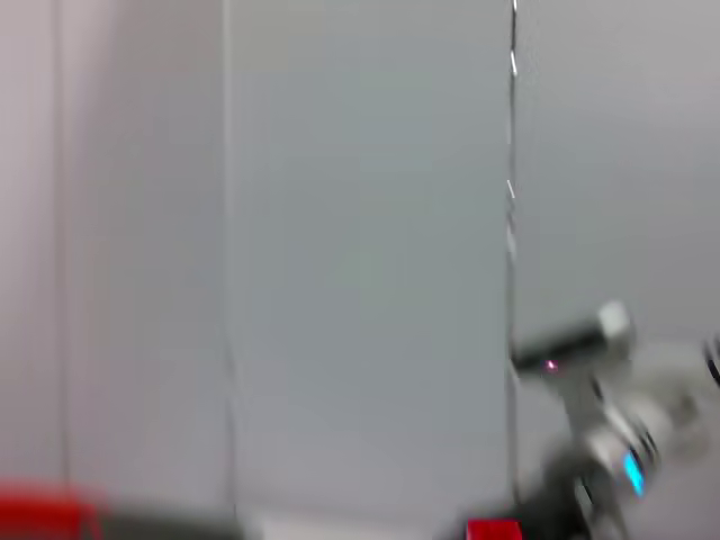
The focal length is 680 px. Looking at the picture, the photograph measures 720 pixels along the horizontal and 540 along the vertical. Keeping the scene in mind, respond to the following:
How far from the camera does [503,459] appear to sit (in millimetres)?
919

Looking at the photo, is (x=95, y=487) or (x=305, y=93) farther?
(x=305, y=93)

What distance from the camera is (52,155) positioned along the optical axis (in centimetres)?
73.2

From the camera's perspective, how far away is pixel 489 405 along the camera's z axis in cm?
92.1

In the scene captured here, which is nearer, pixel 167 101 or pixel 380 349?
pixel 167 101

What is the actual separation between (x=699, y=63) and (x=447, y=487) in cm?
62.6

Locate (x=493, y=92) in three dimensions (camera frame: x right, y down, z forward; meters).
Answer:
(0.183, -0.238, 0.901)

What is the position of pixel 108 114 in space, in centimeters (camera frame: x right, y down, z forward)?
(-27.3, -17.9, 77.1)

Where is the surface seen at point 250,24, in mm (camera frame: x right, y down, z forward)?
(-142, -348, 957)

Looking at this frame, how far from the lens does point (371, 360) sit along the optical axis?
37.46 inches

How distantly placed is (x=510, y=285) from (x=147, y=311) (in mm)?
463

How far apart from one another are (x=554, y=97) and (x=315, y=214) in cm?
34.8

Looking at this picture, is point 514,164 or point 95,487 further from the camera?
point 514,164

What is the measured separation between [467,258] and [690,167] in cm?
29.1

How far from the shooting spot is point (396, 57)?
92.3cm

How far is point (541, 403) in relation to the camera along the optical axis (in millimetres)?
908

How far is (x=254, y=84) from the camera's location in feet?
3.160

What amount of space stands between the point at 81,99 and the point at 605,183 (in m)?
0.629

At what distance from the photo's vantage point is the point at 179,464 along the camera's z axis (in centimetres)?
87.2

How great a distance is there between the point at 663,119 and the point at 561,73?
5.34 inches

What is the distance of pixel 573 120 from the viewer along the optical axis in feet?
2.873
